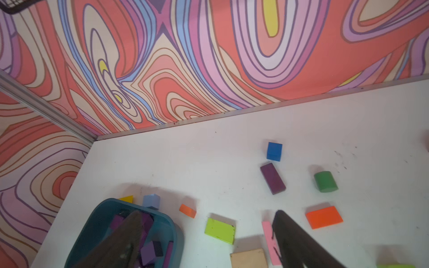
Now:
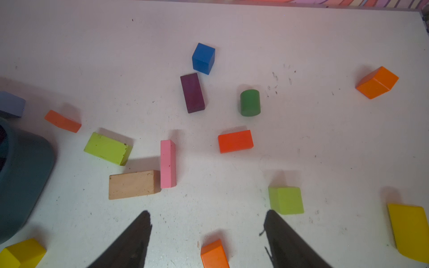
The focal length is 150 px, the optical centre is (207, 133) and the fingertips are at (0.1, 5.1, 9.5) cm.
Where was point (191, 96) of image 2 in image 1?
[273, 181]
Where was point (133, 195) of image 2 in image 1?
out of view
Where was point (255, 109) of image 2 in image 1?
[333, 187]
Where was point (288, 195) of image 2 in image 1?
out of view
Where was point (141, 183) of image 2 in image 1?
[255, 260]
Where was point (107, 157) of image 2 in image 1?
[221, 237]
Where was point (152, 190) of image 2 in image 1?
[265, 267]
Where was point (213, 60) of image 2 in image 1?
[282, 151]
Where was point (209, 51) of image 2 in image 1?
[278, 147]
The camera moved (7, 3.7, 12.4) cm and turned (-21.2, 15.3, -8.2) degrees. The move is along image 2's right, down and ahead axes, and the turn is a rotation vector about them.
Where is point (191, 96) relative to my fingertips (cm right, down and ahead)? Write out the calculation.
Same point in image 1: (273, 181)
Lens distortion: small
Without the rotation = (273, 181) rotated by (21.2, -15.3, 8.2) degrees = (224, 128)
Disparity in x = 224 - 191 = 33 px
Pixels from centre = 224 - 207 = 17 px
Depth = (focal length · move right - pixels from centre · move ahead) / disparity = (150 · 7 - 17 · 12.4) / 33 = (1050 - 210.8) / 33 = 839.2 / 33 = 25.4 cm
Right of the camera ≈ -2.6 cm
Down from the camera ≈ -5.9 cm
Offset = (right, down, depth) - fingertips = (-2.6, -5.9, 25.4) - (0.1, 5.1, 9.5) = (-2.7, -11.0, 15.9) cm
Would closing now pinch that exact spot? no
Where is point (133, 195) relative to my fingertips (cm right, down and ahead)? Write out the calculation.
Same point in image 1: out of view, so can't triangulate
Estimated depth ≈ 19.7 cm
Right of the camera ≈ -9.6 cm
Down from the camera ≈ 7.6 cm
Offset = (right, down, depth) - fingertips = (-9.6, 7.6, 19.7) - (0.1, 5.1, 9.5) = (-9.7, 2.5, 10.2) cm
Would closing now pinch that exact spot? no
